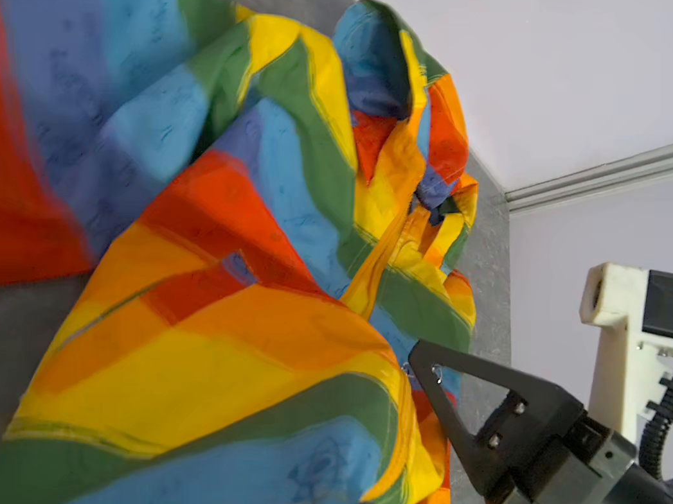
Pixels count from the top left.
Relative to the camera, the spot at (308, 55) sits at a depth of 0.358 m.
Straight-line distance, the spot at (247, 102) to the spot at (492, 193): 0.594 m.
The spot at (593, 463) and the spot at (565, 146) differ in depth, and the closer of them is the spot at (593, 463).
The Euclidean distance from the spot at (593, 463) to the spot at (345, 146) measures 0.291 m.
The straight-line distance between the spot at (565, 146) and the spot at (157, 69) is 0.679 m.
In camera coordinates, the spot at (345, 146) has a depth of 0.392 m.
